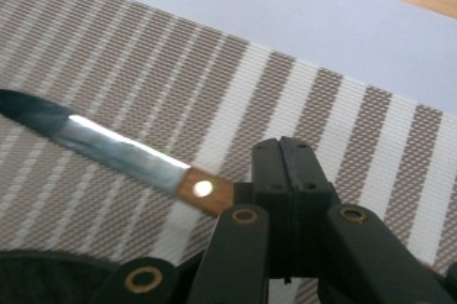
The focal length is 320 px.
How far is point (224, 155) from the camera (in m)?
0.131
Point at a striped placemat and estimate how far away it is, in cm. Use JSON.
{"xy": [392, 139], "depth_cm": 13.3}
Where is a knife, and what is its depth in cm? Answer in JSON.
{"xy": [121, 152], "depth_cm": 13.1}
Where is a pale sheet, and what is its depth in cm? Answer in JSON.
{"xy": [378, 21], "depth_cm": 14.9}
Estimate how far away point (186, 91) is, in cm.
13.9
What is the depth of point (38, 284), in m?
0.099
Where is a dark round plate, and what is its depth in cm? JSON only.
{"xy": [21, 284], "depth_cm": 9.9}
